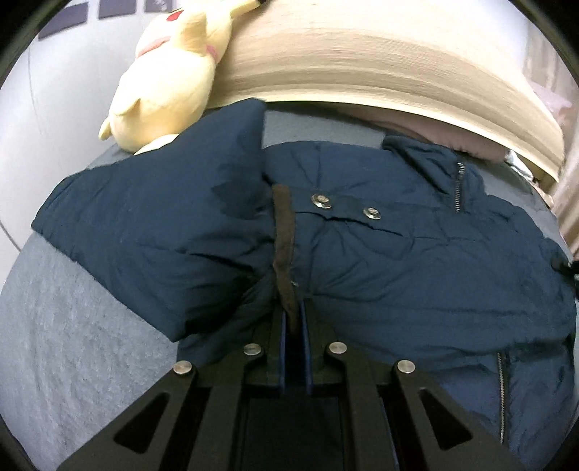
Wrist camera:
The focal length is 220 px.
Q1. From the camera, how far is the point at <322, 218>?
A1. 0.162 m.

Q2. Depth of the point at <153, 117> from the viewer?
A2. 0.214 m.

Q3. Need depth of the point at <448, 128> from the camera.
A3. 0.348 m.

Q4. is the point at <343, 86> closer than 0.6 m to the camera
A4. Yes.

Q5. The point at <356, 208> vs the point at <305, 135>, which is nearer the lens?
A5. The point at <356, 208>.

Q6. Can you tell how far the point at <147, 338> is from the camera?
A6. 0.123 m.

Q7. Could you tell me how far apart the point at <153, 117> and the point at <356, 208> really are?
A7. 0.273 m.

